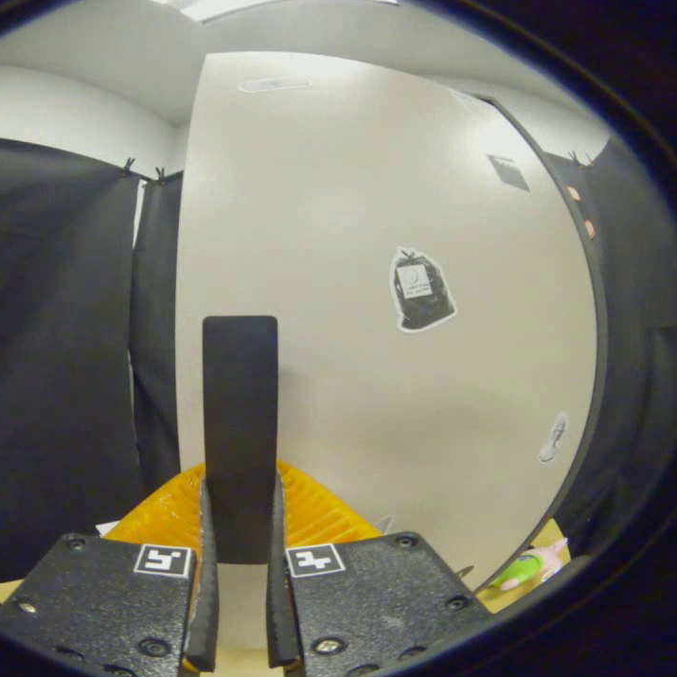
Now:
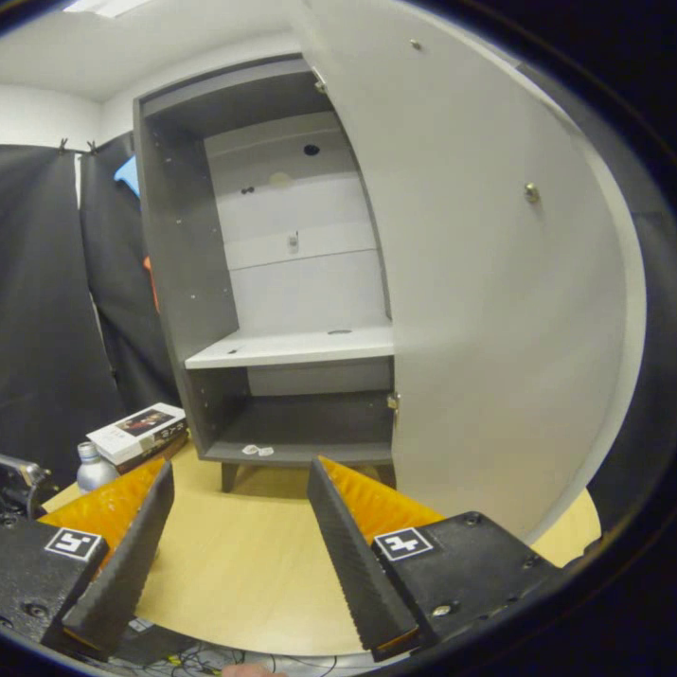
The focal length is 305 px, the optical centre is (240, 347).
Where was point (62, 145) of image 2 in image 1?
[128, 166]
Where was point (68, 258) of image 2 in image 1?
[110, 306]
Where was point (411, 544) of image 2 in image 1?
on the gripper
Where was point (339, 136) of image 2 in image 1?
hidden
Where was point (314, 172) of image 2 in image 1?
hidden
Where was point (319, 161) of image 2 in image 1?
hidden
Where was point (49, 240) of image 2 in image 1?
[92, 281]
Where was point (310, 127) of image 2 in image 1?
hidden
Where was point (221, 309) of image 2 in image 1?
hidden
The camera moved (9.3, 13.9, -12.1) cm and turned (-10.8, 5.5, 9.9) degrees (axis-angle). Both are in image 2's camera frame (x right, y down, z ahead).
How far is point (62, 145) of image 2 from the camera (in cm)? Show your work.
In image 1: (128, 166)
Lens distortion: too large to triangulate
Depth ≈ 89.2 cm
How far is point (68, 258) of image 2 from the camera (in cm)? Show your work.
In image 1: (110, 306)
Lens distortion: too large to triangulate
Depth ≈ 92.5 cm
